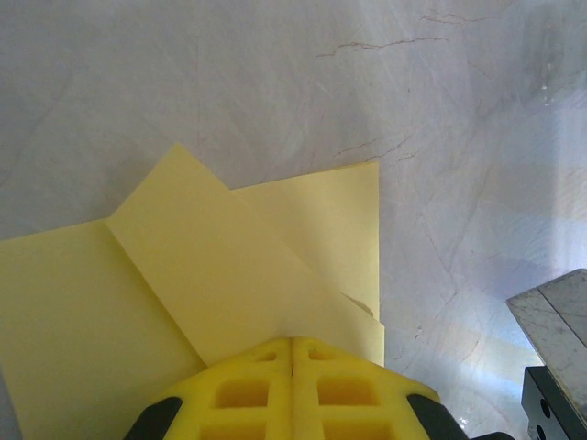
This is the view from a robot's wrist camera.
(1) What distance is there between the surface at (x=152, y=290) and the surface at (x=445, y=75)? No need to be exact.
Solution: Estimated: 13 cm.
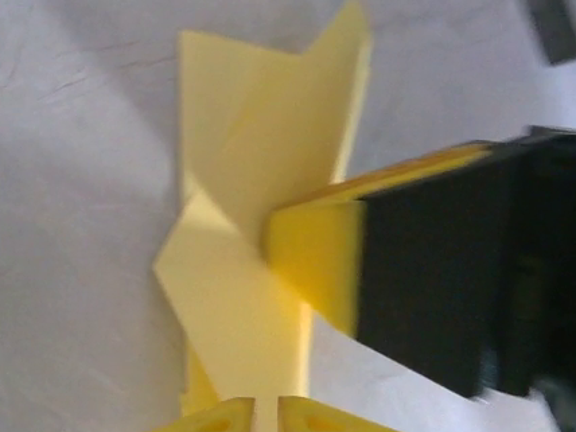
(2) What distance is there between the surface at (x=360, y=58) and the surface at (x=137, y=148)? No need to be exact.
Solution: Estimated: 9 cm.
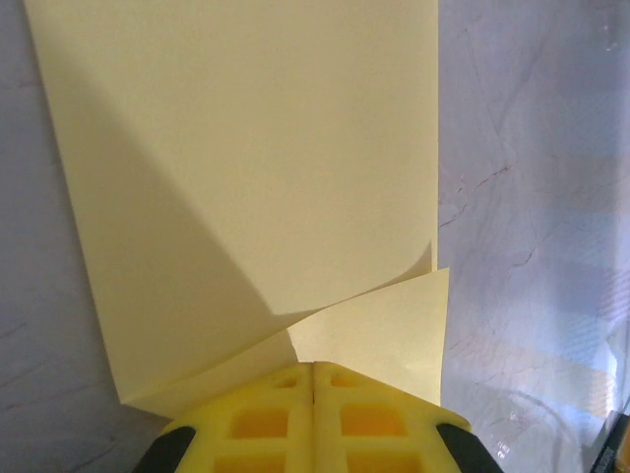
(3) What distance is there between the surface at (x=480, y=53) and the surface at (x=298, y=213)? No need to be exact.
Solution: Estimated: 10 cm.
